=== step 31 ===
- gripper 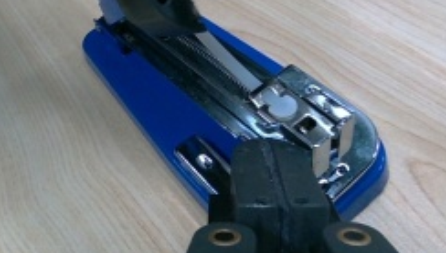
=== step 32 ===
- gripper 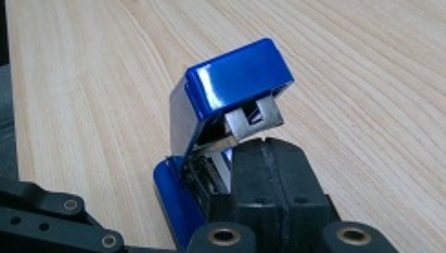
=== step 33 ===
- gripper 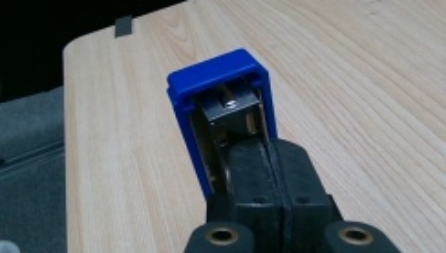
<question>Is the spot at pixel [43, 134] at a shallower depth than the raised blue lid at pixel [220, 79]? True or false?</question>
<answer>false</answer>
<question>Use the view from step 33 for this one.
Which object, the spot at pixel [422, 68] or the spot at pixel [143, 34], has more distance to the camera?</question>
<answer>the spot at pixel [143, 34]</answer>
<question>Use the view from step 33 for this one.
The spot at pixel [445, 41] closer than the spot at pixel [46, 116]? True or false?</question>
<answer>true</answer>
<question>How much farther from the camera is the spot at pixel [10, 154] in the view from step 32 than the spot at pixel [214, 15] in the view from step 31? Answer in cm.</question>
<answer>104.1 cm</answer>
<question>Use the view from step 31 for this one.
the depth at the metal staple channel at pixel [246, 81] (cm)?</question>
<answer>11.6 cm</answer>
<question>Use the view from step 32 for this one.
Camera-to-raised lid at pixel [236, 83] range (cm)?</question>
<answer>9.2 cm</answer>
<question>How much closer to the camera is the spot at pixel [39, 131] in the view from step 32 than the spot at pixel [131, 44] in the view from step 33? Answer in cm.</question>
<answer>15.9 cm</answer>
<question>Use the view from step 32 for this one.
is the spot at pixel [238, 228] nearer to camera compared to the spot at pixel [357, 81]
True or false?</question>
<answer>true</answer>
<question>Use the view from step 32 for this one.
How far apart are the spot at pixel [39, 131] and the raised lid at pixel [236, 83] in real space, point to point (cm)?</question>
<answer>22.4 cm</answer>
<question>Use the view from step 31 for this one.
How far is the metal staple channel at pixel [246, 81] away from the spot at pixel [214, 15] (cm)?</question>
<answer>8.7 cm</answer>
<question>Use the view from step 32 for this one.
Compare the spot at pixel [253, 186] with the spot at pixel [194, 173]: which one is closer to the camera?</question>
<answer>the spot at pixel [253, 186]</answer>
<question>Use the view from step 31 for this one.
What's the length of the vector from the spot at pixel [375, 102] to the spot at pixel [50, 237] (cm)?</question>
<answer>12.5 cm</answer>
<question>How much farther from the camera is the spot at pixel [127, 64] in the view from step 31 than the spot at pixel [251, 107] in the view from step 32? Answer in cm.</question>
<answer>6.6 cm</answer>
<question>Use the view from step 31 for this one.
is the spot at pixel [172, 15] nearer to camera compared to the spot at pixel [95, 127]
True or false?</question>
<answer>true</answer>
